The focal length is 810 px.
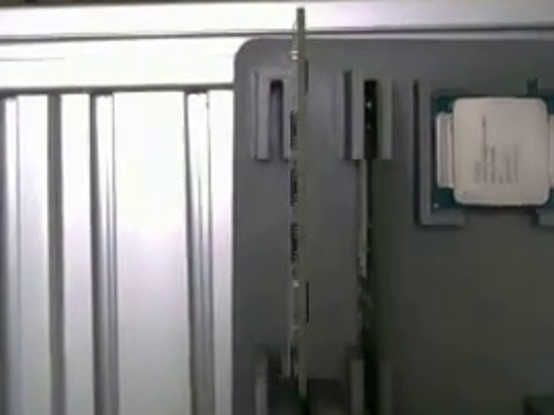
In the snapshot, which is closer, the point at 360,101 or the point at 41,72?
the point at 360,101

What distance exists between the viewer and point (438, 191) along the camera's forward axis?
0.321 metres

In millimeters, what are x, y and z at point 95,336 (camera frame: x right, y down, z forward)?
(-75, 53, 339)

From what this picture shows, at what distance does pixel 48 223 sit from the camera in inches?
13.16

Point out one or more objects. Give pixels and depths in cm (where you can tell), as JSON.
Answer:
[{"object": "ram", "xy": [297, 217]}, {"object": "loose processor", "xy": [495, 152], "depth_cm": 31.7}, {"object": "ribbed metal table", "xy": [19, 258], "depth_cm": 33.4}, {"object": "grey holder", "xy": [489, 319], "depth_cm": 33.5}]

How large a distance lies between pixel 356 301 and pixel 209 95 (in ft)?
0.339

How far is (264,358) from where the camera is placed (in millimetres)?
329

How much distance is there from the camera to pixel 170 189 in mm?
336

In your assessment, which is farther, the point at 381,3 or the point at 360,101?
the point at 381,3

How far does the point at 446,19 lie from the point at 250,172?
105 mm

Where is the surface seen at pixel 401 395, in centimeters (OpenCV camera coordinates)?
(4.9, 7.4, 33.5)

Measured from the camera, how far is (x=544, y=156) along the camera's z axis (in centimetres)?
31.9

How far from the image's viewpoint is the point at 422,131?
31.9cm

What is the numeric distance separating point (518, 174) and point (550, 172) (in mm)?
13

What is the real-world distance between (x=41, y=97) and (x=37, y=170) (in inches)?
1.21

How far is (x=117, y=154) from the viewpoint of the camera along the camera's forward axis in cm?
33.4

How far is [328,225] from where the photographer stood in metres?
0.330
